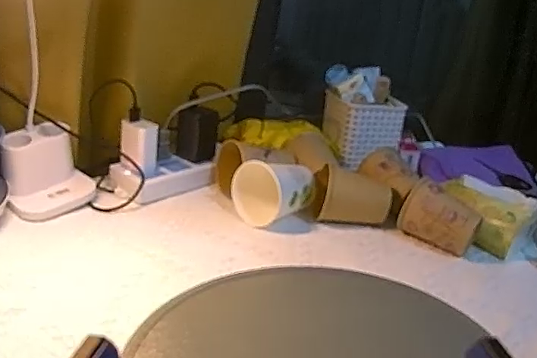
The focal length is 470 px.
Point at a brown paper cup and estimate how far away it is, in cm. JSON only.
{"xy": [432, 216], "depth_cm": 52.6}
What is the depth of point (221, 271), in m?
0.434
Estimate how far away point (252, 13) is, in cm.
58.6
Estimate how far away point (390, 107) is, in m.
0.656
